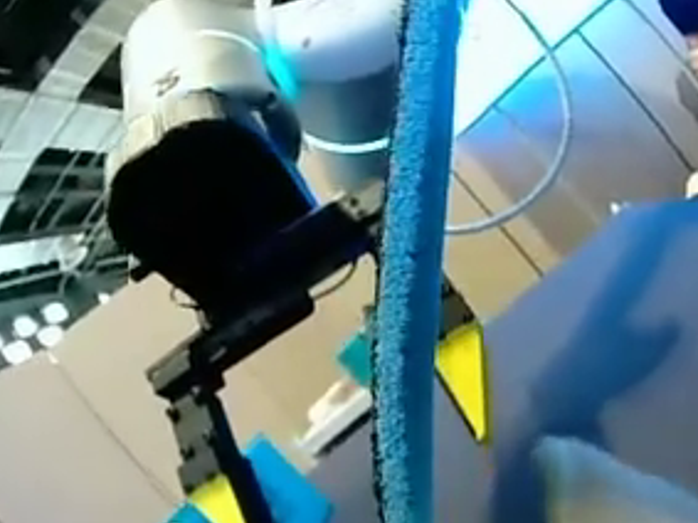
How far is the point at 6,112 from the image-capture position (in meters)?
4.747

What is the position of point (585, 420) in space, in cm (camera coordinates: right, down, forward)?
(17.6, 11.5, 34.7)

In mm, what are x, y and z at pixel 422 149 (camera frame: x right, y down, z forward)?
(9, -15, 68)

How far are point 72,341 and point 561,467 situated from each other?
272.4 centimetres

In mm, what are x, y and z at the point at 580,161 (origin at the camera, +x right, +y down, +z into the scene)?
(908, -431, 1931)

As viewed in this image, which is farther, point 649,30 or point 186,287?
point 649,30

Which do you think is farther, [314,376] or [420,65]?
[314,376]

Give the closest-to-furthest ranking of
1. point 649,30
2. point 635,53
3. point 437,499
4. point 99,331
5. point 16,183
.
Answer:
point 437,499 < point 649,30 < point 635,53 < point 99,331 < point 16,183

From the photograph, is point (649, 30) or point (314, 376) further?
point (314, 376)

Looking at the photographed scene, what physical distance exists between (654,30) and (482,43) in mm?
617

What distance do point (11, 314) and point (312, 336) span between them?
578.5cm

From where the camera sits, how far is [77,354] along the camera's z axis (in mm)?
2360

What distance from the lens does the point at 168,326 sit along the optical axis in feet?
8.722

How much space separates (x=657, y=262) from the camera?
0.504 meters

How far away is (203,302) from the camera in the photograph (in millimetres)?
225

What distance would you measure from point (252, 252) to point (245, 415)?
254.5cm

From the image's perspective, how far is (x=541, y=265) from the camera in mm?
2142

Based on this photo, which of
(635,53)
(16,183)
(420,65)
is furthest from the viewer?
(16,183)

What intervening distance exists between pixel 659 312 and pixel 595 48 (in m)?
1.787

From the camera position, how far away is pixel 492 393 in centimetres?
56.7

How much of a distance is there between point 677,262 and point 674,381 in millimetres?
220

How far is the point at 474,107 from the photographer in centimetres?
186.5

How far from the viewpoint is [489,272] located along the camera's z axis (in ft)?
7.325
